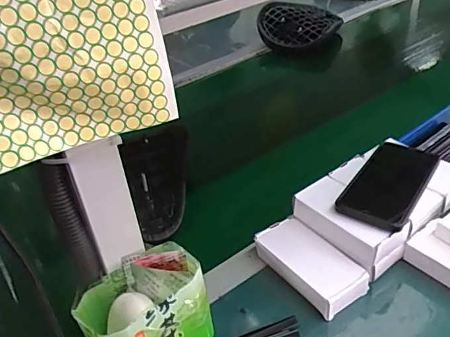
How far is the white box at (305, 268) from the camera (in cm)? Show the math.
Edge pixels: (271, 226), (352, 303)
True size across the view ≈ 13.1 cm
Apparent size = sqrt((352 - 271)^2 + (303 - 226)^2) = 112 px
Focal length ≈ 450 px
Depth = focal length * true size / apparent size = 450 * 13.1 / 112 = 52.6 cm
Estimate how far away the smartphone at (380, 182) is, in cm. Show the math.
Edge pixels: (406, 145), (364, 224)
True size across the view ≈ 11.0 cm
Apparent size = sqrt((406 - 364)^2 + (224 - 145)^2) = 89 px
Depth = focal length * true size / apparent size = 450 * 11.0 / 89 = 55.6 cm
